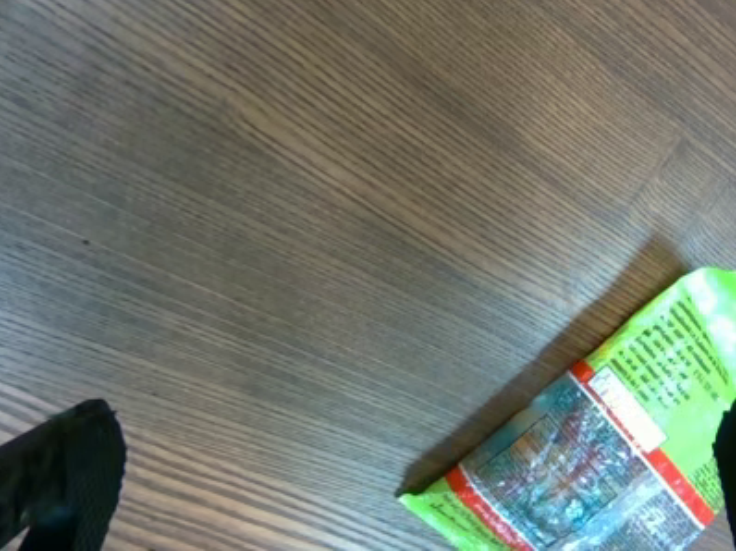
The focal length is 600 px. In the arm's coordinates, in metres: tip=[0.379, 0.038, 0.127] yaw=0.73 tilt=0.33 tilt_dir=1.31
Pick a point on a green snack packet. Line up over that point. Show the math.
Green snack packet: pixel (592, 476)
Where the gripper would land: (320, 209)
Gap right in the picture ≈ 0.116 m
Gap up in the picture ≈ -0.128 m
Picture right, in the arm's axes = (cos(yaw), sin(yaw)) = (cos(0.73), sin(0.73)) = (0.745, 0.667)
Picture up, in the arm's axes = (-sin(yaw), cos(yaw)) = (-0.667, 0.745)
Move = gap right × picture right + gap up × picture up = 0.116 × (0.745, 0.667) + (-0.128) × (-0.667, 0.745) = (0.172, -0.018) m
Target = tip + move = (0.379, 0.038) + (0.172, -0.018) = (0.551, 0.020) m
Distance to move = √(0.172² + (-0.018)²) = 0.173 m
Lined up before the move (within 0.02 m)? 0.173 ≥ 0.02, so no
